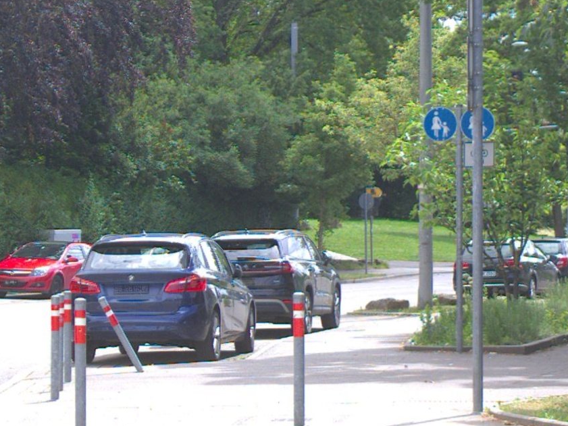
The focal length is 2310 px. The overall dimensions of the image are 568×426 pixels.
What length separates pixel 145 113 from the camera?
2823 inches

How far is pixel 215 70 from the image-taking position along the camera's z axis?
78.0m

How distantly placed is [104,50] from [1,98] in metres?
3.23

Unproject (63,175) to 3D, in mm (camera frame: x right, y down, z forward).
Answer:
(-6396, -1097, 66812)

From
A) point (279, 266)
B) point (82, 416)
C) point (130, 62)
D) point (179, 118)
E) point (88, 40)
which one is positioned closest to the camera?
point (82, 416)

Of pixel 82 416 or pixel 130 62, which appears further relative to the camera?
pixel 130 62

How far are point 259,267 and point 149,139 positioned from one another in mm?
42513

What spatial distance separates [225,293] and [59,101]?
35.5m

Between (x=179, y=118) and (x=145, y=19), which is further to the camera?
(x=179, y=118)

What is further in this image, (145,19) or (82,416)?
(145,19)

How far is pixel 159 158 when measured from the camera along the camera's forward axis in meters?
71.5

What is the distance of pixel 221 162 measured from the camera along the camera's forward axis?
75.4 m

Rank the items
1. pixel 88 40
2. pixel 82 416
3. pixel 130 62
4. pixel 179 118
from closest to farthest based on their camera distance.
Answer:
pixel 82 416 < pixel 88 40 < pixel 130 62 < pixel 179 118

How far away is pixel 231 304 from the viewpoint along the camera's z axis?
2770 cm

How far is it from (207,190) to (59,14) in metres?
17.2

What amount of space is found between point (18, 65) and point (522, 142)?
29.2 meters

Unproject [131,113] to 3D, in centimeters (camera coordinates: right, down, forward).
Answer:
(-467, -302, 7087)

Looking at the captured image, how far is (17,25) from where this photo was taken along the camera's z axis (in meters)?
60.4

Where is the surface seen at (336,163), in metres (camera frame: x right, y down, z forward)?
(1.69, -1.61, 75.19)

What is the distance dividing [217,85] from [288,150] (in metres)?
3.63

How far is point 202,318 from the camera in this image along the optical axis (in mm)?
27226

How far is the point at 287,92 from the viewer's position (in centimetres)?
7747

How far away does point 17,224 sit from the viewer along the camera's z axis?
63.0m
